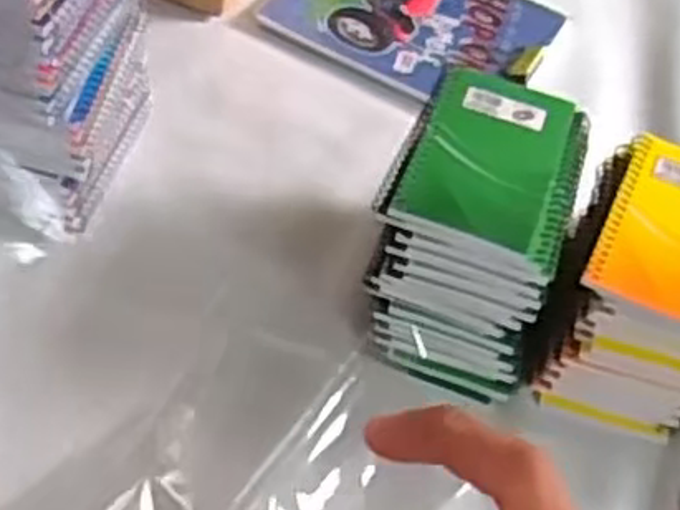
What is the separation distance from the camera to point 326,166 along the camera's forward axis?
812 mm

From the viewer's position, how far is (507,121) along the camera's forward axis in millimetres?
672

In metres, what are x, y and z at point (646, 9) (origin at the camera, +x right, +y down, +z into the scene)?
(0.269, -0.216, 0.963)

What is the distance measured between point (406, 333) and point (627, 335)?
0.134 metres

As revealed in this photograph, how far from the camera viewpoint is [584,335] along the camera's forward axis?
2.183ft

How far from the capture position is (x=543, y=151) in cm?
65.2

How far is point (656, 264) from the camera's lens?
629 millimetres

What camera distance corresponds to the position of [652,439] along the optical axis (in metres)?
0.695

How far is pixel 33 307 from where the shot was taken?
2.313 feet

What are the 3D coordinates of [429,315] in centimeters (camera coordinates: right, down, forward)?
(5.5, 3.7, 67.7)

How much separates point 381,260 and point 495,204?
0.263 ft

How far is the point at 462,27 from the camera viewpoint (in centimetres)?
90.9

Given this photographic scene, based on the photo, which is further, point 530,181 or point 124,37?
point 124,37

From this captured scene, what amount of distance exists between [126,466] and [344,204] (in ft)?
0.840

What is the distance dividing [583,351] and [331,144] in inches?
10.23

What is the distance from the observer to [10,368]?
67.4 centimetres

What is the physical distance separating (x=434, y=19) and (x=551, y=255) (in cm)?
35.1

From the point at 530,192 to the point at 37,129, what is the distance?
0.296 m

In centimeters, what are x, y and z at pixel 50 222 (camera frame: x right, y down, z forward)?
(-19.5, -2.2, 73.7)
